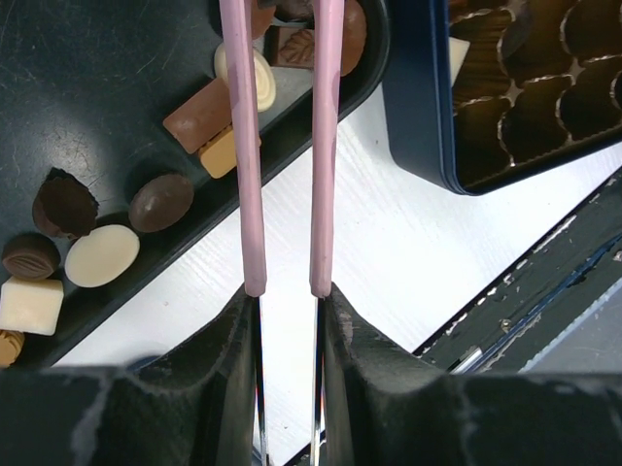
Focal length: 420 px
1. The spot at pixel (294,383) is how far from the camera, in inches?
It's roughly 13 in from the lens.
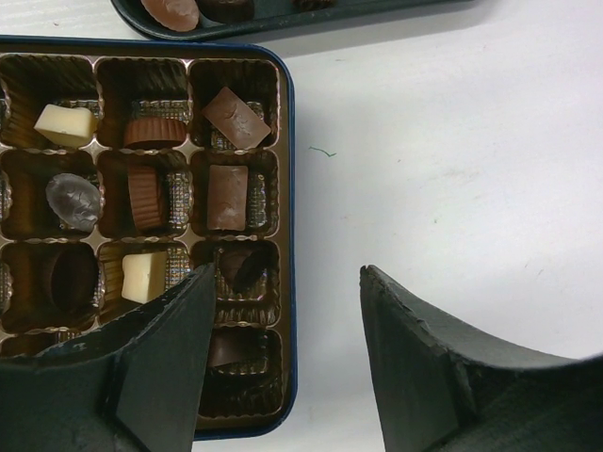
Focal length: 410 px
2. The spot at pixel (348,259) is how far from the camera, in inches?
It's roughly 10 in from the lens.
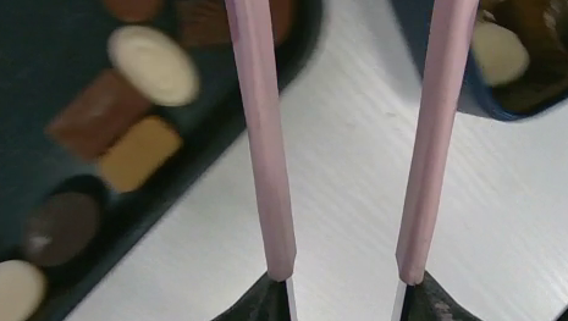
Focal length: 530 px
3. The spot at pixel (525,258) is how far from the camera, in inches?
It's roughly 11 in from the lens.
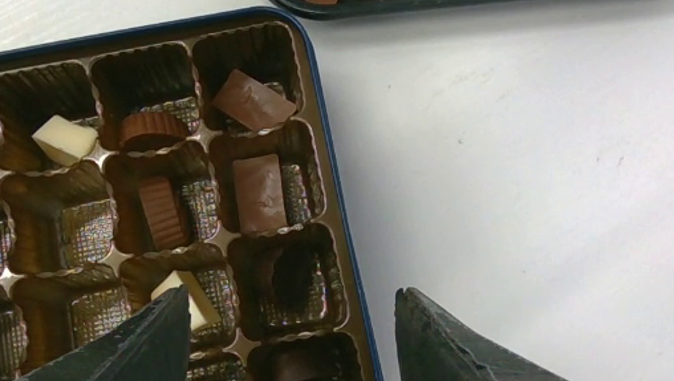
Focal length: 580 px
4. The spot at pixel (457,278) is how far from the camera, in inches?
It's roughly 11 in from the lens.
